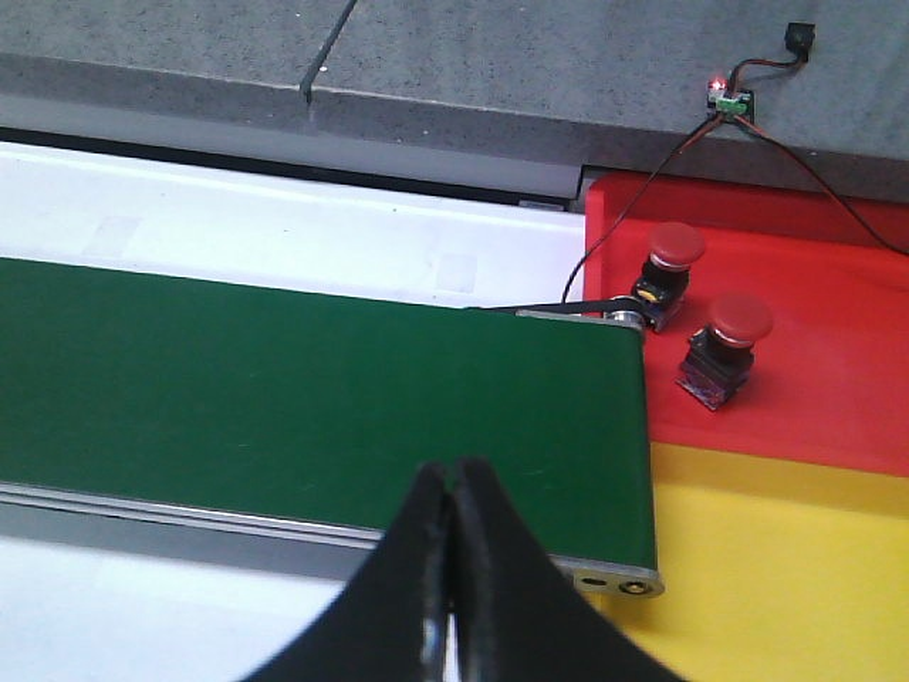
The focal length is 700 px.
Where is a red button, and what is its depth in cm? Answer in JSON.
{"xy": [740, 316], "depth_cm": 42.4}
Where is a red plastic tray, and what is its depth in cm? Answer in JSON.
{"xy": [825, 397], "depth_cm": 48.0}
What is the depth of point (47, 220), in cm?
57.3
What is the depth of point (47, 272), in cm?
44.1
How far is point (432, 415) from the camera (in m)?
0.382
